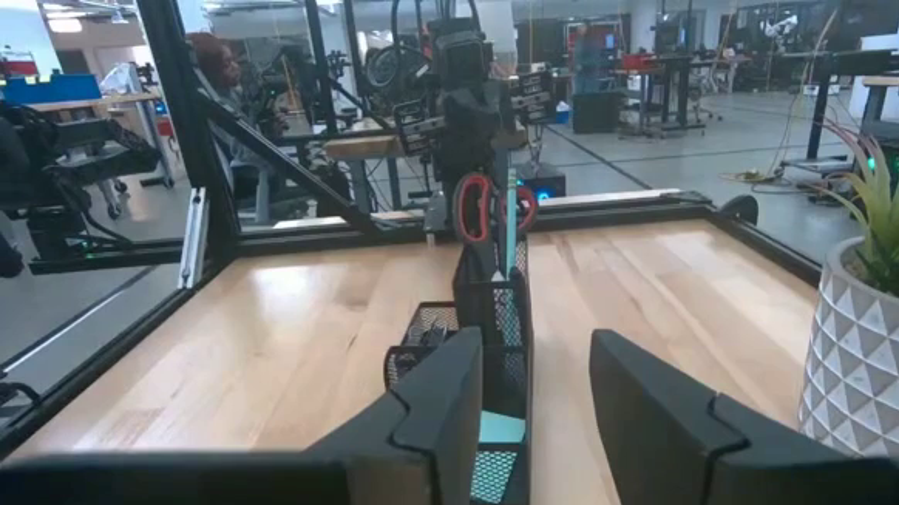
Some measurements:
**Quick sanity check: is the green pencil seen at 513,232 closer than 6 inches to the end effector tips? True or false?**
false

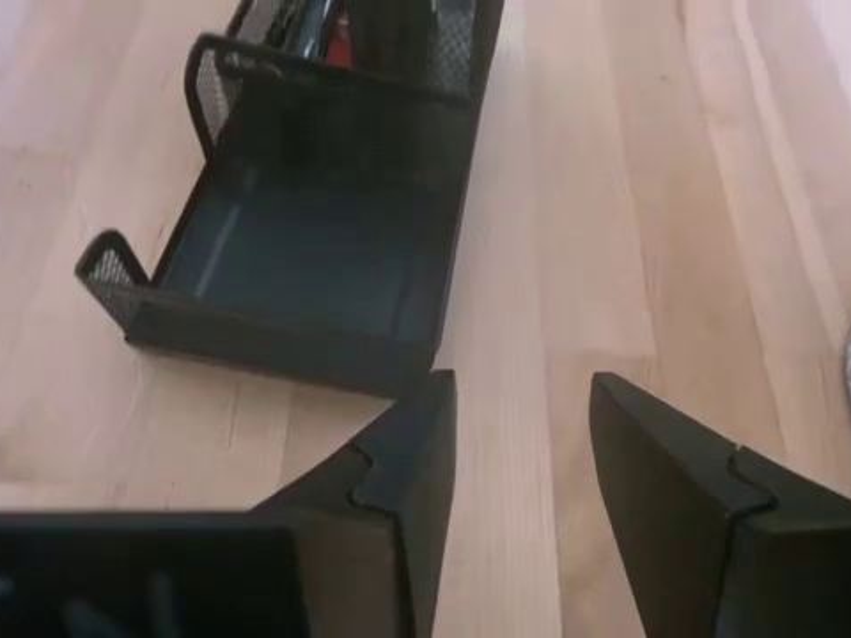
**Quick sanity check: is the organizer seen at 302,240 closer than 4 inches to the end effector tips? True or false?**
false

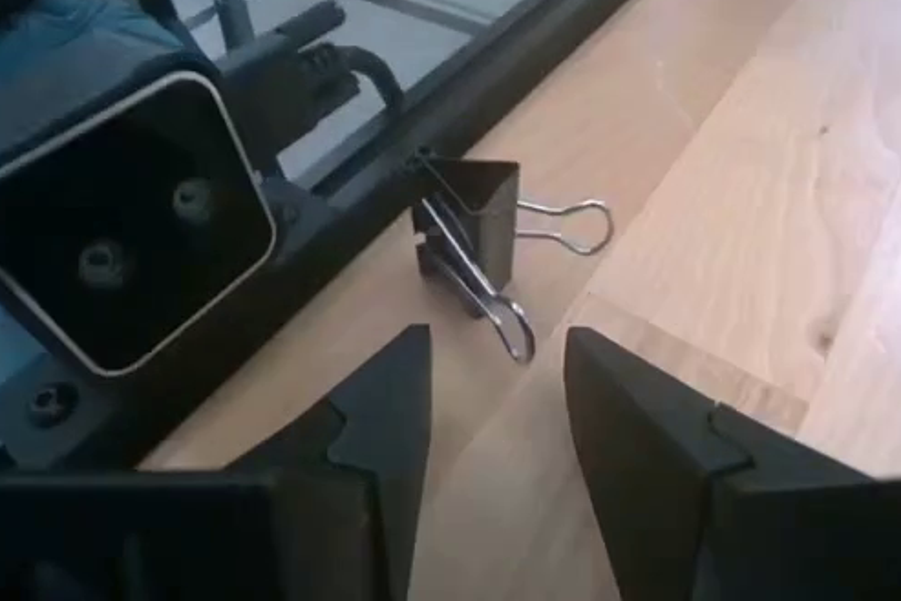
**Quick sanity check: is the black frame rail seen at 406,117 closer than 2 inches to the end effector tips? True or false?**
false

